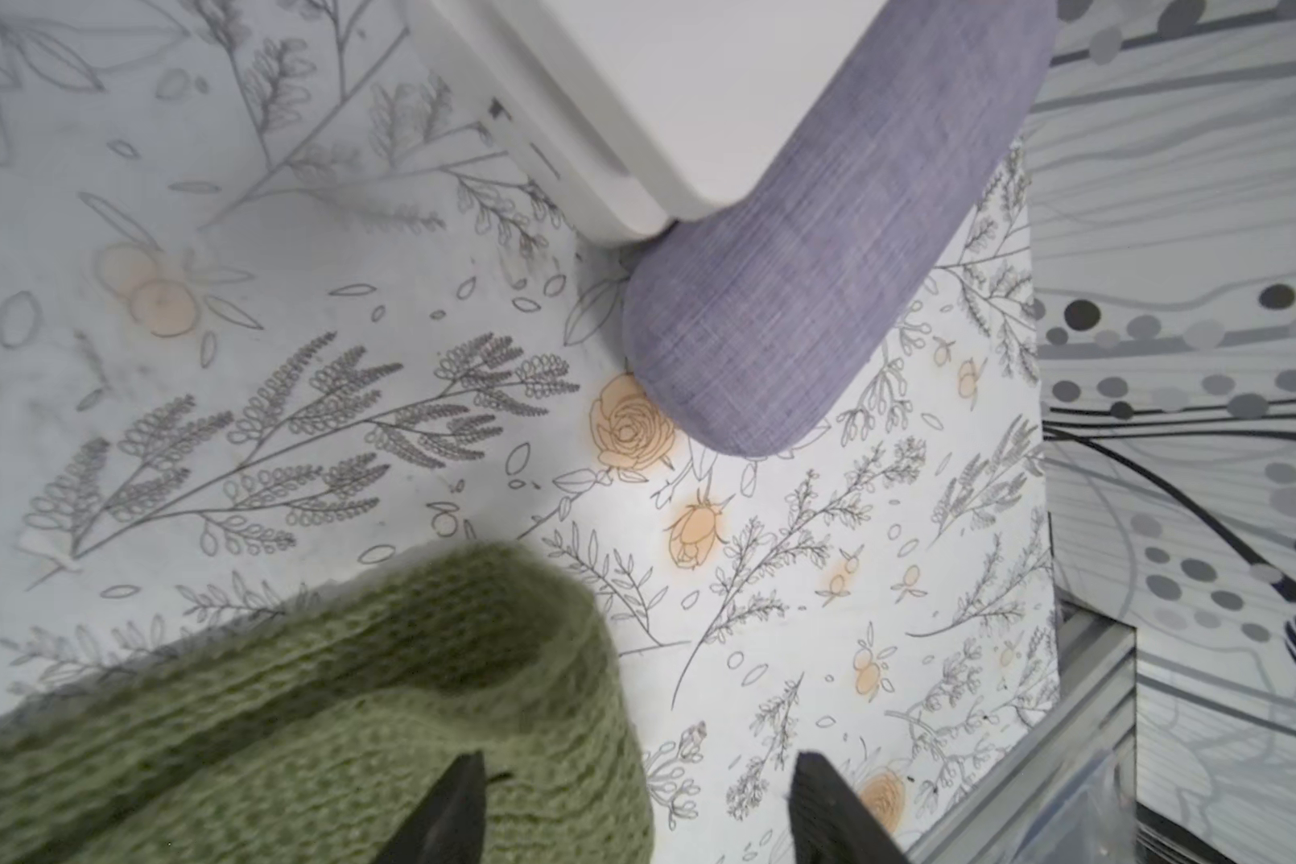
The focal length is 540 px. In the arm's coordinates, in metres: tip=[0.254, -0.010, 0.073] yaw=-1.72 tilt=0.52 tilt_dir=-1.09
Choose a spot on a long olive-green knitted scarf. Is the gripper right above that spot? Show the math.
Long olive-green knitted scarf: at (176, 822)
Going straight down, the gripper lands at: (547, 629)
Offset right in the picture ≈ -0.083 m
Offset up in the picture ≈ -0.022 m
Picture right, in the arm's axes = (cos(yaw), sin(yaw)) = (cos(-1.72), sin(-1.72)) = (-0.149, -0.989)
Picture up, in the arm's axes = (-sin(yaw), cos(yaw)) = (0.989, -0.149)
Move = offset right × picture right + offset up × picture up = -0.083 × (-0.149, -0.989) + (-0.022) × (0.989, -0.149) = (-0.009, 0.085) m
Goal = tip + move = (0.254, -0.010) + (-0.009, 0.085) = (0.245, 0.075) m
Length of the move = √((-0.009)² + 0.085²) = 0.085 m
Lined up (within 0.02 m)? 0.085 ≥ 0.02, so no
